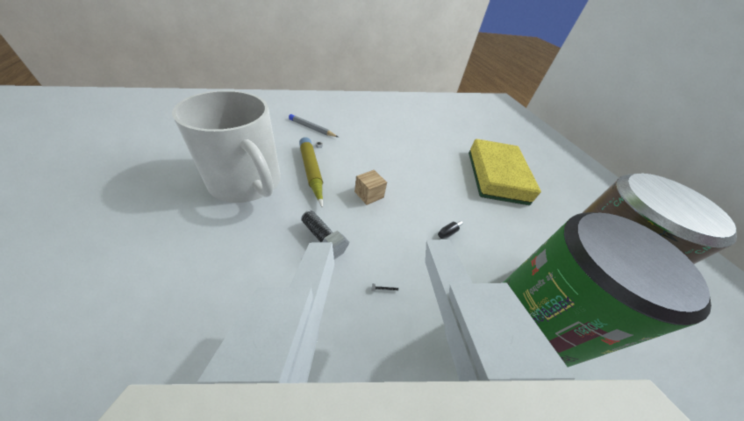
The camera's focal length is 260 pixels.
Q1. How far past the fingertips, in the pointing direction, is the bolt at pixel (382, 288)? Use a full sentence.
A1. Ignoring sideways offset, the bolt at pixel (382, 288) is ahead of the fingertips along the tool axis by 4.4 cm.

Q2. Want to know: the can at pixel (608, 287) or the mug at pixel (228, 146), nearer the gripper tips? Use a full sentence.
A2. Of the two candidates, the can at pixel (608, 287) and the mug at pixel (228, 146), the one nearest the TCP is the can.

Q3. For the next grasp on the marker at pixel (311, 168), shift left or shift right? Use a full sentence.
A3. To line up with the marker at pixel (311, 168), the gripper must shift left.

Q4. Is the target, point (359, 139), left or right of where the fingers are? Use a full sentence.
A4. To center on point (359, 139), the arm must translate left.

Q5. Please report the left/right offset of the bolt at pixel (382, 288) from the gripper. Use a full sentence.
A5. The left/right gap between the gripper fingers and the bolt at pixel (382, 288) measures 0.5 cm to the right.

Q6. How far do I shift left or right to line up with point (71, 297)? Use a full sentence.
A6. The side-to-side move that centers the gripper on point (71, 297) is 23.6 cm to the left.

